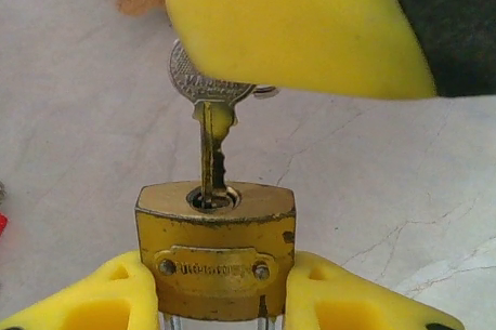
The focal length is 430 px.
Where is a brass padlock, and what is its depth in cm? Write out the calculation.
Pixel: (219, 262)
Endpoints: (141, 250), (294, 253)
Size in the image = sqrt((294 - 141)^2 + (253 - 250)^2) = 153 px
Actual size: about 3.1 cm
Distance = focal length * actual size / size in the image = 430 * 3.1 / 153 = 8.7 cm
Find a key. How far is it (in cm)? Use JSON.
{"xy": [214, 97], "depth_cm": 7.9}
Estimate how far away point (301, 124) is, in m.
0.323
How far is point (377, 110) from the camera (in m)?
0.315
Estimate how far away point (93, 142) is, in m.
0.361
